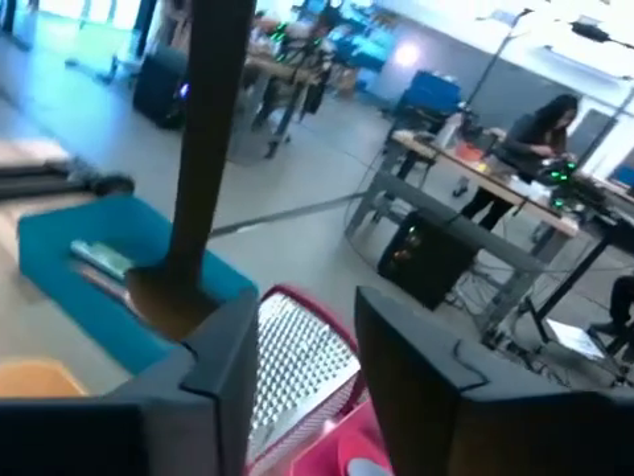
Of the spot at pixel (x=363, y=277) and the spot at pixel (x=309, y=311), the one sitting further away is the spot at pixel (x=363, y=277).
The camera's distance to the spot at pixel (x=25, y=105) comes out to 9 ft.
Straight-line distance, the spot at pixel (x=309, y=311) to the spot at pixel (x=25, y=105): 10 ft.
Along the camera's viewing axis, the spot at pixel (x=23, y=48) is 12 ft out.
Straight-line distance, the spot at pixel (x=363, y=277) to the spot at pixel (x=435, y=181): 4 ft.
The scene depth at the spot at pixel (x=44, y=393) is 1 ft.
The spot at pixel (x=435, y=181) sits 12 ft from the camera.
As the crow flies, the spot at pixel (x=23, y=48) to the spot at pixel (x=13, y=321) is 14 ft.
